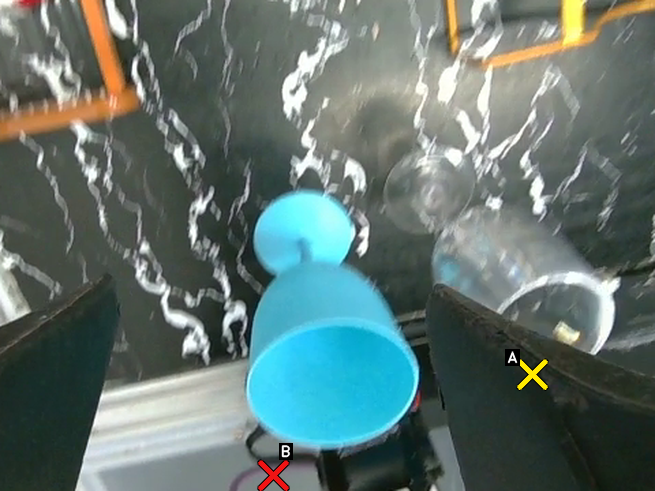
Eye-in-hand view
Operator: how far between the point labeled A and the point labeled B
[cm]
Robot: 49.6cm
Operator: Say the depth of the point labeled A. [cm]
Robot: 9.0cm
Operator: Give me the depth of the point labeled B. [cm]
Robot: 53.3cm
